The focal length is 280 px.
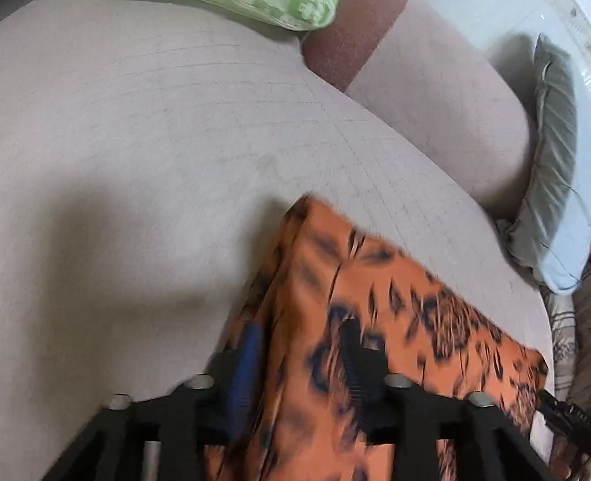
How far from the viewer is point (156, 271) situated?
175mm

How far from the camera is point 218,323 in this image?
7.19 inches

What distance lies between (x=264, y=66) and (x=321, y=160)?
17.2 centimetres

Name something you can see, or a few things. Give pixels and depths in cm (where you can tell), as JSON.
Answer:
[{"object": "pale pink cushioned seat", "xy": [108, 147], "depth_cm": 18.8}, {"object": "grey-blue pillow", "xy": [556, 161]}, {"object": "brown bolster", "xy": [353, 32], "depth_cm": 36.2}]

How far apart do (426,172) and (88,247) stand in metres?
0.491

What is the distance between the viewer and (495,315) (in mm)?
394

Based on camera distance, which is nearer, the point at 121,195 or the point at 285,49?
the point at 121,195

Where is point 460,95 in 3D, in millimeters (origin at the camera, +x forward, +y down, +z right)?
(401, -265, 297)

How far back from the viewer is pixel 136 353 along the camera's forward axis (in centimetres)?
14.7

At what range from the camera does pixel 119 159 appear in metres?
0.190

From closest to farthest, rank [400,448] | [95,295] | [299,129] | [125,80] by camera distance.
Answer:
1. [400,448]
2. [95,295]
3. [125,80]
4. [299,129]

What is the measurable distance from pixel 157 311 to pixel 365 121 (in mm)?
393

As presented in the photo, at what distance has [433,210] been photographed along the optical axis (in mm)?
408

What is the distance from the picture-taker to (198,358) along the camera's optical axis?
0.543ft

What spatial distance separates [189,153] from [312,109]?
19.6cm

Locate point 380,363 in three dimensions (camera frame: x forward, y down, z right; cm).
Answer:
(8.3, 3.9, 2.8)

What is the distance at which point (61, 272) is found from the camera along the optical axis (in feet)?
0.454

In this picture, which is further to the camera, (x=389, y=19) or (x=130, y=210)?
(x=389, y=19)
